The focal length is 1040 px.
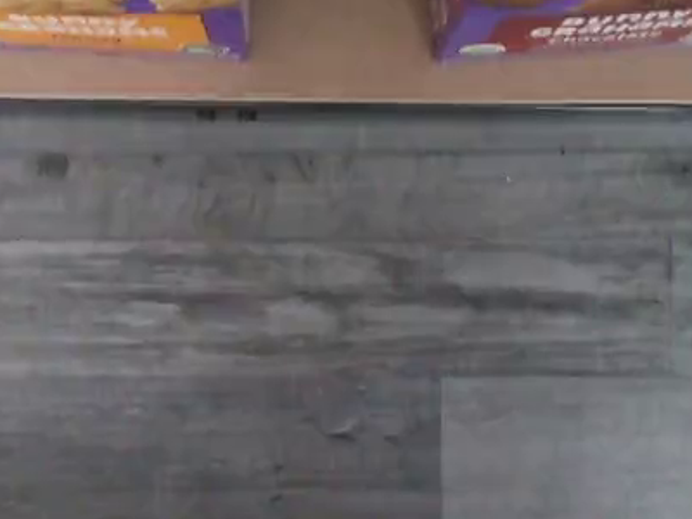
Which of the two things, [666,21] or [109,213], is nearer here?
[666,21]

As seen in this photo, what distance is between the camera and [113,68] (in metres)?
0.495

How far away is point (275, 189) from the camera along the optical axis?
0.567m

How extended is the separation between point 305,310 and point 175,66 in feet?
0.490

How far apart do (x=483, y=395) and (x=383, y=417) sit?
0.056 m

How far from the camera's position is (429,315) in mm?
568

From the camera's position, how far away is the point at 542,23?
1.423 ft

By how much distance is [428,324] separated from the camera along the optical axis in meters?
0.567

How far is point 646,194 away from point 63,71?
313 millimetres

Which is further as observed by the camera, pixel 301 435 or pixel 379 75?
pixel 301 435

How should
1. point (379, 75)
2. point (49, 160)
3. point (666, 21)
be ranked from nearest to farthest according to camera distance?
1. point (666, 21)
2. point (379, 75)
3. point (49, 160)

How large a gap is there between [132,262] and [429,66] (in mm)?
190

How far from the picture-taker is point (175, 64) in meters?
0.497

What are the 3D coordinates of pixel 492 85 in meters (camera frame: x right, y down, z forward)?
(0.070, -0.083, 0.507)

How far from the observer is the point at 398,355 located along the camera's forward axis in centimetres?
56.6

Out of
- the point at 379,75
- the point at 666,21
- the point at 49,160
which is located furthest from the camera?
the point at 49,160

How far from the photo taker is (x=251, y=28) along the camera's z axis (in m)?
0.501

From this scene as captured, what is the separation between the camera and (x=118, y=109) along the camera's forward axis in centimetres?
56.4

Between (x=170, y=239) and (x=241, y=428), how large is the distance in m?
0.109

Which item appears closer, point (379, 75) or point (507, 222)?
point (379, 75)

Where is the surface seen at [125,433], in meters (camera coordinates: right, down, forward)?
(-0.119, 0.094, 0.556)

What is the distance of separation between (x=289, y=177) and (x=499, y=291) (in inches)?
5.11

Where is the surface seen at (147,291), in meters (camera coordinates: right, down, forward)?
(-0.107, 0.017, 0.560)
